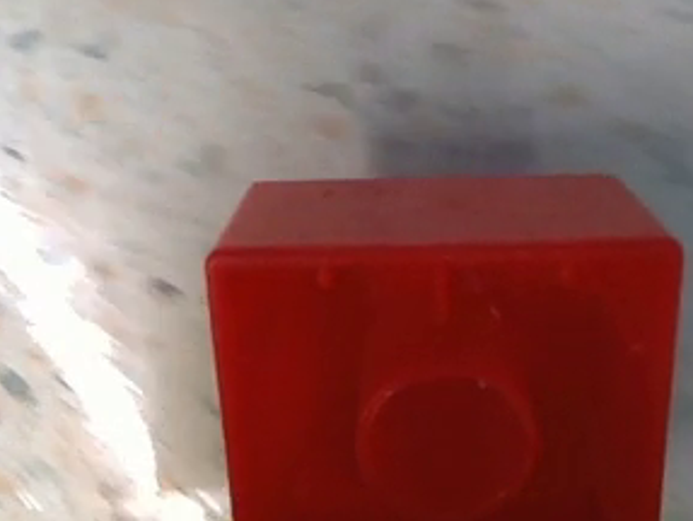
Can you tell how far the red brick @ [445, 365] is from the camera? 2.6 inches.
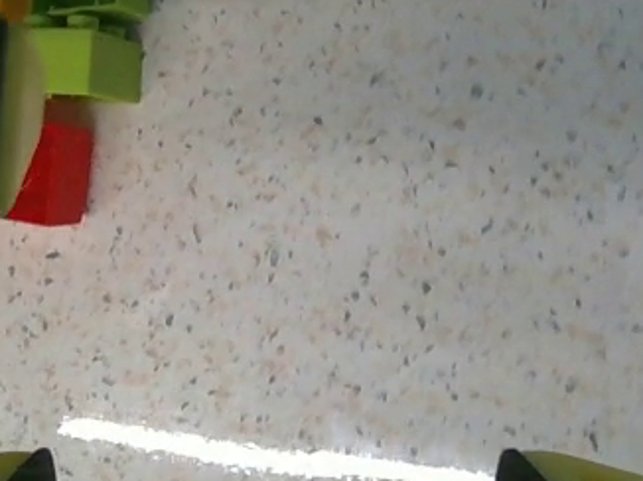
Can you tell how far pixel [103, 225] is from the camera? 9.9 inches.
